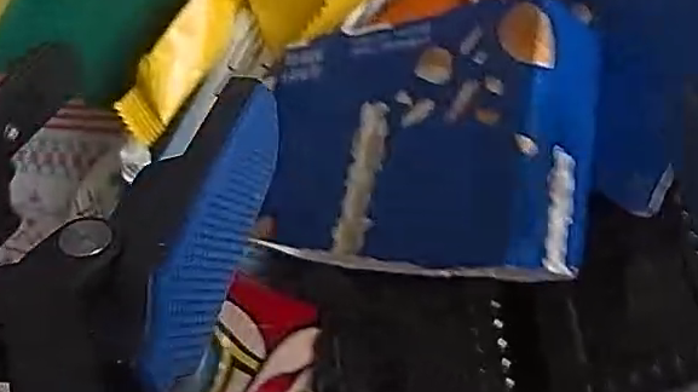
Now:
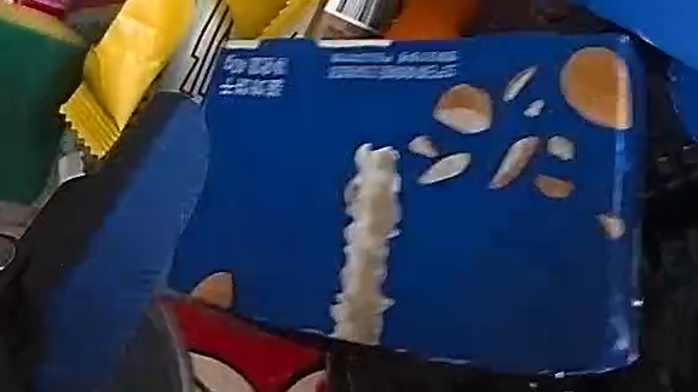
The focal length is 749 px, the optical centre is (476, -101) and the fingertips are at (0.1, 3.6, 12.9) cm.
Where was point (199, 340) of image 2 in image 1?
[232, 292]
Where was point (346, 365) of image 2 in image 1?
[336, 330]
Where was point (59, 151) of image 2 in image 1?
[104, 145]
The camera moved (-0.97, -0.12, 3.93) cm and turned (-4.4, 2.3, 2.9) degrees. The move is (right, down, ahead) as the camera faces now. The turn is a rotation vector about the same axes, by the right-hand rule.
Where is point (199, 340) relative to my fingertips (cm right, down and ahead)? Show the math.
Match in image 1: (232, 292)
Lens distortion: too large to triangulate
Estimated depth ≈ 11.8 cm
Right of the camera ≈ -5.3 cm
Down from the camera ≈ 8.4 cm
Offset = (right, down, depth) - fingertips = (-5.3, 8.4, 11.8) - (0.1, 3.6, 12.9) = (-5.4, 4.8, -1.1) cm
Between the fingers? no
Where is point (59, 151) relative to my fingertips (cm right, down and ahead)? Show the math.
Match in image 1: (104, 145)
Lens distortion: large, but it mostly cancels out here
Corrected for the turn = (104, 145) rotated by (4.4, -2.3, -2.9) degrees = (86, 106)
Parallax in y = 106 - 151 = -45 px
Pixels from centre = 106 - (-101) = 207 px
Depth = (focal length * move down - pixels from centre * move ahead) / parallax = (749 * (-0.12) - 207 * 3.93) / (-45) = (-89.88 - 813.51) / (-45) = -903.39 / (-45) = 20.1 cm
Right of the camera ≈ -13.2 cm
Down from the camera ≈ 8.0 cm
Offset = (right, down, depth) - fingertips = (-13.2, 8.0, 20.1) - (0.1, 3.6, 12.9) = (-13.3, 4.4, 7.2) cm
Between the fingers? no
